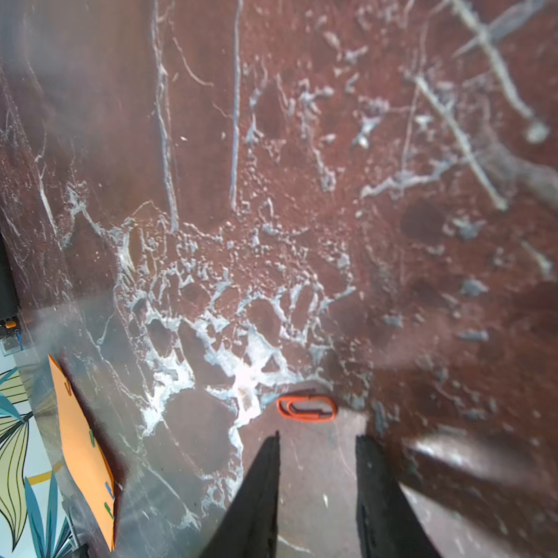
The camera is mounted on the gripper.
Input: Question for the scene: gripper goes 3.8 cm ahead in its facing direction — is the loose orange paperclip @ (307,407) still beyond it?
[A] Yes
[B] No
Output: B
